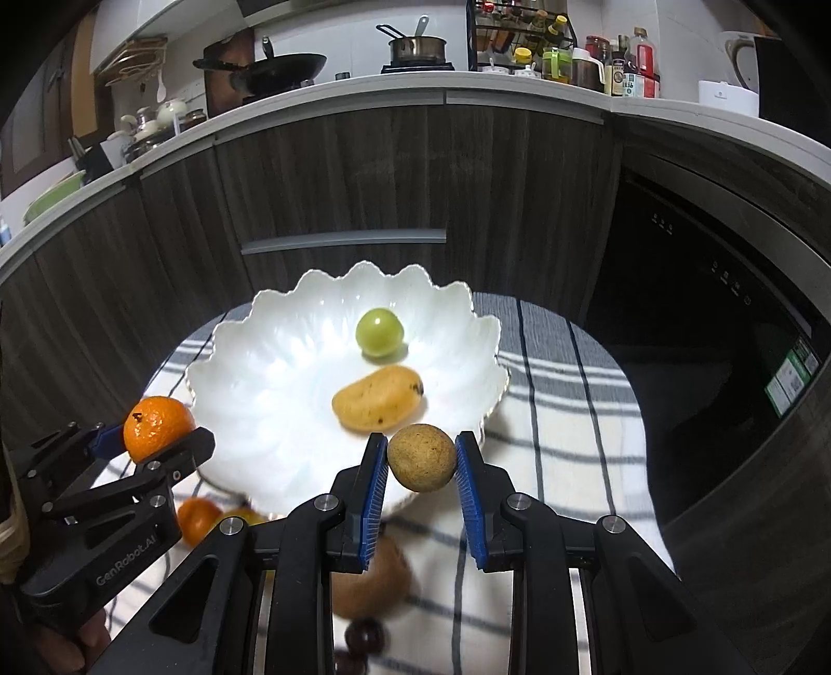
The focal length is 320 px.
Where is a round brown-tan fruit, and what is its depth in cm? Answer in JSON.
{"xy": [421, 457], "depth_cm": 10.3}
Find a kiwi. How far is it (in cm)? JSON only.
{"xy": [372, 584], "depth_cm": 14.3}
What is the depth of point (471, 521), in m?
0.077
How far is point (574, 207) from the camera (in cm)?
64.3
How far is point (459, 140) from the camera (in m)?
0.575
